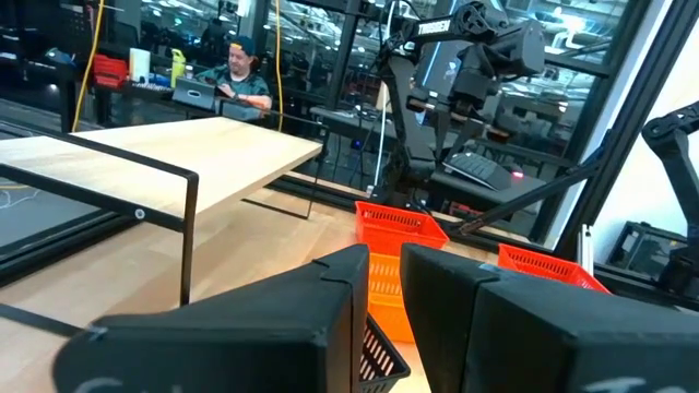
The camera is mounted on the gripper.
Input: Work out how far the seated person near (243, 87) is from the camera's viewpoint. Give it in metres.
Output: 2.22 m
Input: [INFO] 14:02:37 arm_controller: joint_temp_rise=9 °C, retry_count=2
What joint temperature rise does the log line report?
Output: 9 °C
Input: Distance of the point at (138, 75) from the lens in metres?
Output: 2.03 m
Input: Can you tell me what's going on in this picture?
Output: A black gripper reaches over a wooden work surface with colorful plastic baskets and a raised shelf, while another robot arm stands nearby and a person in a cap sits in the background.
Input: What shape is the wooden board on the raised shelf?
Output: It looks like a flat rectangular slab.
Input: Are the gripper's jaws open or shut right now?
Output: The gripper is open, with a gap between its two black jaws.
